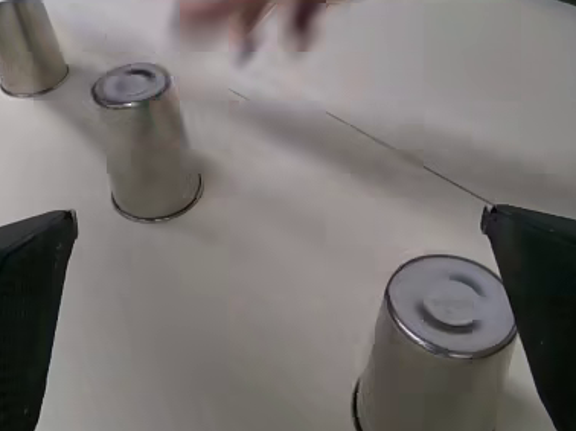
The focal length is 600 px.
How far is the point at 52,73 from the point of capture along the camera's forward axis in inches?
17.66

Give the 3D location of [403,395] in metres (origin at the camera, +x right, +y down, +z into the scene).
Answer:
(0.040, 0.064, 0.225)

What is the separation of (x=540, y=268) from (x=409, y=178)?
285mm

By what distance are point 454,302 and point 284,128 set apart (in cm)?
22.2

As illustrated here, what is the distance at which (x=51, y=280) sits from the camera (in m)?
0.088

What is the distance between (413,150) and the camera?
1.287 ft

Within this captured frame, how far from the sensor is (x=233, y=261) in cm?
32.9

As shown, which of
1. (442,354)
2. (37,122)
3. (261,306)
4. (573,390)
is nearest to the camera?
(573,390)

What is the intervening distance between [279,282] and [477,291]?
12.5 centimetres

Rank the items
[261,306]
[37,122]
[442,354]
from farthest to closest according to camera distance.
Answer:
[37,122]
[261,306]
[442,354]

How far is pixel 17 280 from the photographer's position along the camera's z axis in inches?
2.91

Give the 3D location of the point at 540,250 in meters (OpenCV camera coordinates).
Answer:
(0.036, 0.005, 0.092)

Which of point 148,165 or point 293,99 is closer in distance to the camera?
point 148,165

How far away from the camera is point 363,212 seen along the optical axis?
354 millimetres

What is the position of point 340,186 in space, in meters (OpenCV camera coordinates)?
(0.031, -0.018, 0.369)

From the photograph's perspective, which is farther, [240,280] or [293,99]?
[293,99]

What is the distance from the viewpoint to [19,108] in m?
0.432

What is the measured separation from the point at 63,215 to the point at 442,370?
0.149 metres

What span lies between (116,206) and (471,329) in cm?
22.8

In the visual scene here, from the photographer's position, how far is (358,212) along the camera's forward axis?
0.354 meters

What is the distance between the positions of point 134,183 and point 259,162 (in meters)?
0.087

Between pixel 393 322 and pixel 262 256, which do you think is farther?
pixel 262 256

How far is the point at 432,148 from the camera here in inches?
15.43
